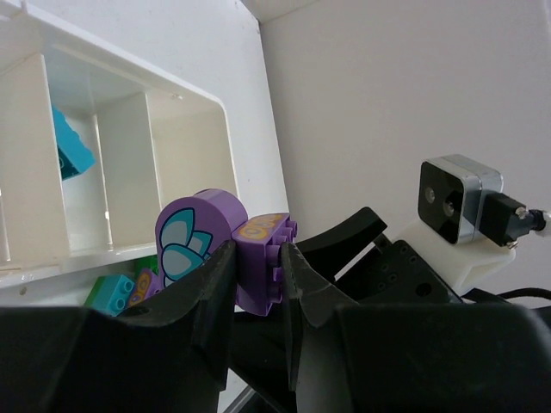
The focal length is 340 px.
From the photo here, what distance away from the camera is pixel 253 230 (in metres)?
0.159

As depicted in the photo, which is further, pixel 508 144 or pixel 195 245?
pixel 508 144

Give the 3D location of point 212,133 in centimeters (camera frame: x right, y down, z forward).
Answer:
(-6.9, -8.2, 35.5)

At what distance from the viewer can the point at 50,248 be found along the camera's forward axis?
0.207 metres

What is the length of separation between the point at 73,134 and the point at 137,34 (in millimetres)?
198

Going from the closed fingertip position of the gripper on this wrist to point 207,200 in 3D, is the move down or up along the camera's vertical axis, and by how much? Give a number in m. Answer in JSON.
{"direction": "up", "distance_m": 0.022}

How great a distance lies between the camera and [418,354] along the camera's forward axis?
0.031m

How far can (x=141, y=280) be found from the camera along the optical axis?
29.0 cm

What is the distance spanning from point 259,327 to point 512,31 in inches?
29.13

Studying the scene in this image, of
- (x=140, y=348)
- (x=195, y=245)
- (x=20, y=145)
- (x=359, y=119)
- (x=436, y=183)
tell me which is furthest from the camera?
(x=359, y=119)

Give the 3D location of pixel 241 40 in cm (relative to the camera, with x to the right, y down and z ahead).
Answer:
(-7.0, -33.4, 65.7)

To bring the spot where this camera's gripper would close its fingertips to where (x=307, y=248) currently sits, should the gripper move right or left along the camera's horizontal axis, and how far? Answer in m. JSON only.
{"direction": "right", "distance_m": 0.025}

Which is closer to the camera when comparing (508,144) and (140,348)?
(140,348)

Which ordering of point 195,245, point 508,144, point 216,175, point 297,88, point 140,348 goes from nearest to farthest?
1. point 140,348
2. point 195,245
3. point 216,175
4. point 508,144
5. point 297,88

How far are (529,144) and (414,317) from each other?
737 millimetres

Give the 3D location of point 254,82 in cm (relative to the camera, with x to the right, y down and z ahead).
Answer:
(-4.7, -26.2, 68.3)

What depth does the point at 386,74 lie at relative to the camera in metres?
0.704

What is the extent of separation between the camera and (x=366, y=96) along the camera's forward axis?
72.1cm

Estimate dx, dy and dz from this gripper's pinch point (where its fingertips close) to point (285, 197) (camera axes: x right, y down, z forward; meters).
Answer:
(0.023, -0.046, 0.590)

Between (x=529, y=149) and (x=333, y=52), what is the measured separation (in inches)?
17.11

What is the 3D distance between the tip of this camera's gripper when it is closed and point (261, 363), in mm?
65

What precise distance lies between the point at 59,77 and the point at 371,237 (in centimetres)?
24.2

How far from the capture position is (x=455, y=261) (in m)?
0.184

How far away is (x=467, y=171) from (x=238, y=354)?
0.153 meters

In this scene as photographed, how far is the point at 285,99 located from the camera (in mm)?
796

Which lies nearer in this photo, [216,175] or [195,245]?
[195,245]

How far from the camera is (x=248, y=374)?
0.548 ft
